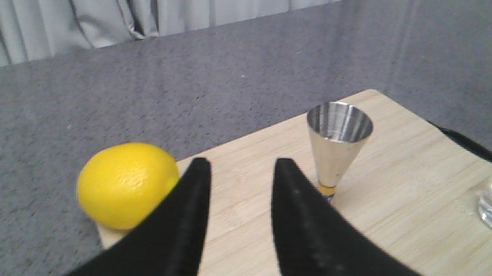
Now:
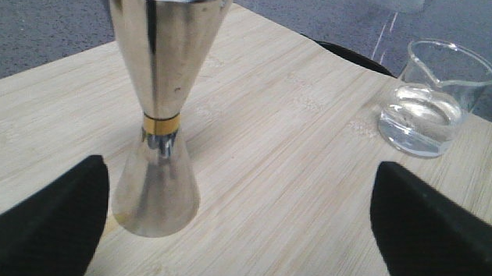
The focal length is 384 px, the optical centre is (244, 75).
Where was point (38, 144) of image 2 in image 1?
[255, 184]
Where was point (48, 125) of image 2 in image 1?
[258, 173]
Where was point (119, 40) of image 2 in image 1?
[315, 153]
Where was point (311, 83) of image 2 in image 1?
[429, 166]
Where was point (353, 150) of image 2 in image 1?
[453, 222]
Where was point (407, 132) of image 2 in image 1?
out of view
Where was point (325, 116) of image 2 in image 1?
[435, 194]
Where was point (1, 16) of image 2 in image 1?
[221, 92]
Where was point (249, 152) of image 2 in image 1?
[376, 210]
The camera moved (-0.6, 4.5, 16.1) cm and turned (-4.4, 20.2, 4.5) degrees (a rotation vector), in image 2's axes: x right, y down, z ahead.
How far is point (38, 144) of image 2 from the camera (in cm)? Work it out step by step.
In image 1: (255, 184)
Lens distortion: small
With the camera's turn undone = (255, 184) rotated by (4.4, -20.2, -4.5) degrees = (124, 161)
Parallax in x = 124 - 38 = 86 px
Pixels from centre = 124 - 244 = -120 px
Depth = (focal length * move right - pixels from centre * move ahead) / parallax = (384 * (-0.6) - (-120) * 16.1) / 86 = (-230.4 - (-1932)) / 86 = 1701.6 / 86 = 19.8 cm
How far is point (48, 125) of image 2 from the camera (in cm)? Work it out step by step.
In image 1: (258, 173)
Lens distortion: small
With the camera's turn undone = (258, 173) rotated by (4.4, -20.2, -4.5) degrees = (126, 150)
Parallax in x = 126 - 48 = 78 px
Pixels from centre = 126 - 244 = -118 px
Depth = (focal length * move right - pixels from centre * move ahead) / parallax = (384 * (-0.6) - (-118) * 16.1) / 78 = (-230.4 - (-1899.8)) / 78 = 1669.4 / 78 = 21.4 cm
